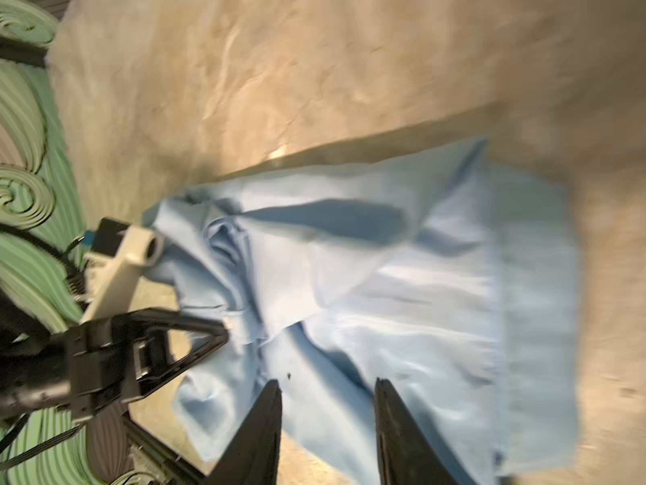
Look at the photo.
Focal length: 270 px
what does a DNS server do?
It translates domain names into IP addresses so computers can find each other on a network.
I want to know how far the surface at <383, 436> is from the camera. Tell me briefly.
Roughly 0.080 m from the viewpoint.
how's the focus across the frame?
It's soft overall, with the right side noticeably blurry.
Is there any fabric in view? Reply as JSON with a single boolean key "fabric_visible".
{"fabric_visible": true}
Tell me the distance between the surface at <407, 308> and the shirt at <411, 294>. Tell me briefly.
Best guess: 0.009 m.
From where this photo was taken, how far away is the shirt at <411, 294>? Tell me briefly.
Estimated at 0.164 m.
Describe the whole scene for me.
A crumpled piece of light blue fabric lies on a mottled tan surface. A black and white robotic arm reaches in from the left with its gripper at the cloth, and two dark finger tips show at the bottom edge. A green patterned textile fills the left edge, with some dark cables over it.
